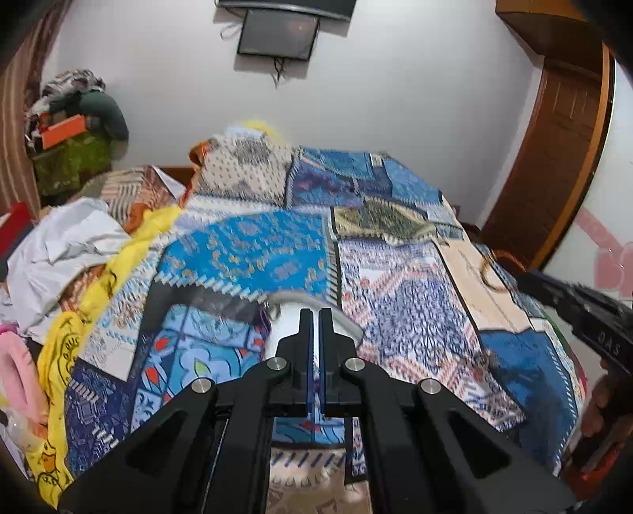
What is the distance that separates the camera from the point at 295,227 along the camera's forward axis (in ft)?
1.34

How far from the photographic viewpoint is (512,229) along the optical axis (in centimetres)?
155.8

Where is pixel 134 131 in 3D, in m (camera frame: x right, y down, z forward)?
(-1.145, -0.778, 1.054)

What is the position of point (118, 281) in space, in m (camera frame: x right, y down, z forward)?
(-0.306, 0.041, 0.280)

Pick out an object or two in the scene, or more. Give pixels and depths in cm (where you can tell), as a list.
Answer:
- wall screen (277,35)
- wooden door (553,149)
- pillow (245,169): 53.7 cm
- box (285,312): 23.0 cm

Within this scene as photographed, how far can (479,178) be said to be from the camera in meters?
1.69

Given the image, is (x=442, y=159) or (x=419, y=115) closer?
(x=419, y=115)

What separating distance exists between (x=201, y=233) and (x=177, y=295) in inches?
3.79

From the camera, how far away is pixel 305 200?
59.8 centimetres

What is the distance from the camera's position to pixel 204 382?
0.06 meters

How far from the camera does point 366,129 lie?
136.5 centimetres

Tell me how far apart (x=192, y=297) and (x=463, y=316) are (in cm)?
30.5

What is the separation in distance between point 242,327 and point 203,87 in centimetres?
141.4

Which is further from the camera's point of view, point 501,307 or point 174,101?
point 174,101

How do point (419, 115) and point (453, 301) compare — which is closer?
point (453, 301)

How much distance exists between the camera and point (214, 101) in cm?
109.8

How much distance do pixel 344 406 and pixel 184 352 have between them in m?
0.18

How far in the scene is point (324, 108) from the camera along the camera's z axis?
1245 millimetres
